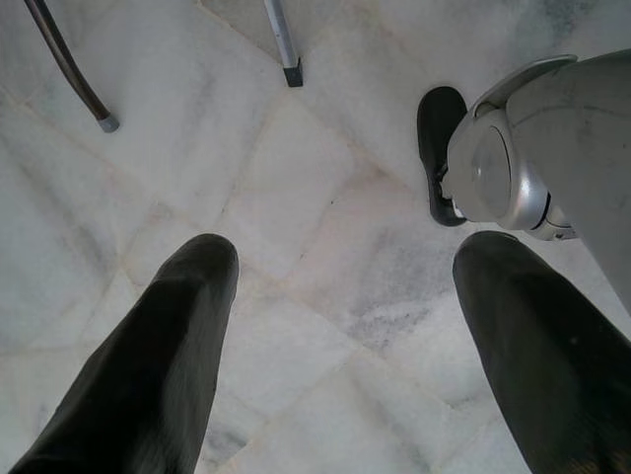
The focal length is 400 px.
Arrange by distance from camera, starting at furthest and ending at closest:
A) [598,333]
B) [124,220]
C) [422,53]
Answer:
1. [124,220]
2. [422,53]
3. [598,333]

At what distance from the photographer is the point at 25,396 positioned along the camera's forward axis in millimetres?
761

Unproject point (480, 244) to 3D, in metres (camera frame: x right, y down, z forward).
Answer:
(0.039, 0.003, 0.095)

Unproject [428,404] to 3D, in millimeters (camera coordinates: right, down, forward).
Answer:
(179, 282, 650)

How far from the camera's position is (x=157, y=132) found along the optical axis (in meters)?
0.60

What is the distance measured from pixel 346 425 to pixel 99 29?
736 millimetres

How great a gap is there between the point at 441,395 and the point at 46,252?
2.338ft

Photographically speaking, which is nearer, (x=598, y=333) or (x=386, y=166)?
(x=598, y=333)

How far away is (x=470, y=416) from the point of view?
64.5 cm

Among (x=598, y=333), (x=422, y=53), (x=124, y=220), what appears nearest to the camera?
(x=598, y=333)

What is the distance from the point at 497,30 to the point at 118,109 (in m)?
0.55

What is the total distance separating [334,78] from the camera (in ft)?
1.82

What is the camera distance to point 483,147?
0.26m

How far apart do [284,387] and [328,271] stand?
22.7cm

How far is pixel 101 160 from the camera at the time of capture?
2.037ft

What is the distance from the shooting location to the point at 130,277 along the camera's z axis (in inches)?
26.29

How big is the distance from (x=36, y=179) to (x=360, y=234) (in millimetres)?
538

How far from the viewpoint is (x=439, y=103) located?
1.775ft

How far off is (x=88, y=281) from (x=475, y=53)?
2.324 feet

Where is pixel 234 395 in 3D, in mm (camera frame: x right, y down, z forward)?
(-152, 286, 695)

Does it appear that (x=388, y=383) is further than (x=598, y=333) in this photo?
Yes

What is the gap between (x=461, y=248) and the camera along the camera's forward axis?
10.3 centimetres

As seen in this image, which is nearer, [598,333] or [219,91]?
[598,333]
